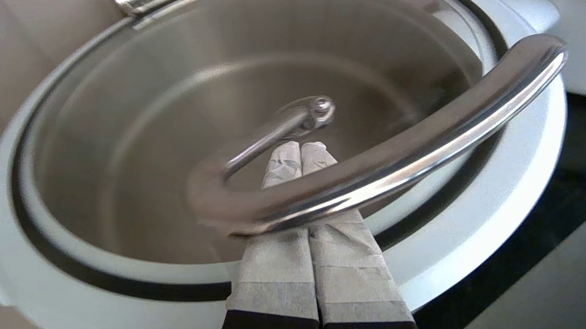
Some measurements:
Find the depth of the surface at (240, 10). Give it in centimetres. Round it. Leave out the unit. 37
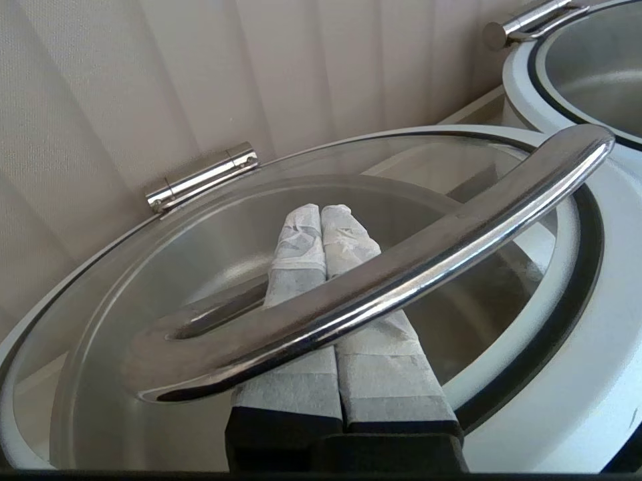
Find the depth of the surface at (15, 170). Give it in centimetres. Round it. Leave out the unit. 34
